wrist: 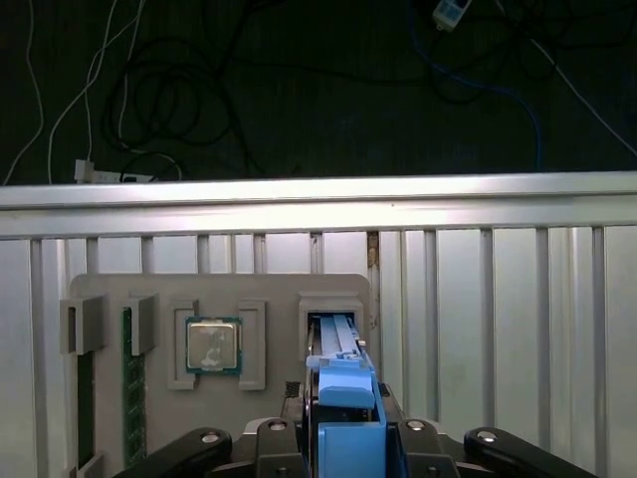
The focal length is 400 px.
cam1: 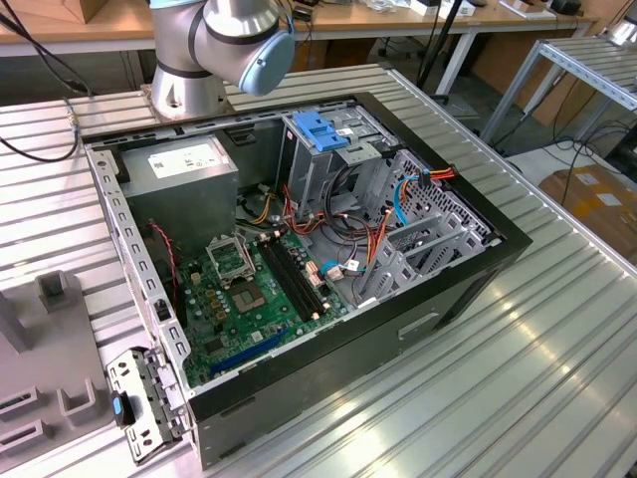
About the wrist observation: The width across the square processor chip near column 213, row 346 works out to 1.4 inches.
